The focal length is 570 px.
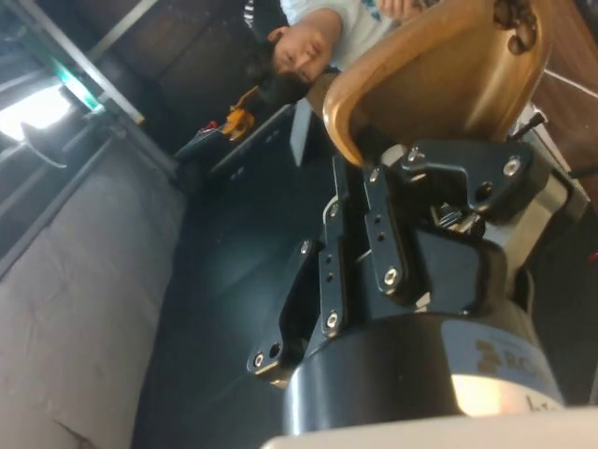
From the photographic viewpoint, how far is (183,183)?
517.7 cm

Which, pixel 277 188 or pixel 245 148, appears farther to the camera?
pixel 245 148

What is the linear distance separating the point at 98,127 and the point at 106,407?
2.615m

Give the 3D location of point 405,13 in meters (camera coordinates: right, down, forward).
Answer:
(0.280, -0.596, 1.544)

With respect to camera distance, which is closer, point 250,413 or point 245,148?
point 250,413

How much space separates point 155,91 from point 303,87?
3467 mm

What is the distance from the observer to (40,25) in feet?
13.218

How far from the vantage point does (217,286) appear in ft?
10.632

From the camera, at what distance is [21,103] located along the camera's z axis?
3538mm

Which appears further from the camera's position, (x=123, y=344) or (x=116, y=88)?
(x=116, y=88)

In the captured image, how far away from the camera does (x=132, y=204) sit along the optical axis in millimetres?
4136

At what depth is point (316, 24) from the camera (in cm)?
167.6

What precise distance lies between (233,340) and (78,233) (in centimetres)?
124.8

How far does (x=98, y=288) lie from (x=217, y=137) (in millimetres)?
1187

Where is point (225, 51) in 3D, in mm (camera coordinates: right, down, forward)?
(-621, -1500, 4687)

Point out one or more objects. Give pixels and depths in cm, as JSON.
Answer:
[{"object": "person", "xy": [323, 42], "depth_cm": 166.9}]

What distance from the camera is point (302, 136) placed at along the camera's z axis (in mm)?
3757

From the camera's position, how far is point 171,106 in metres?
4.911
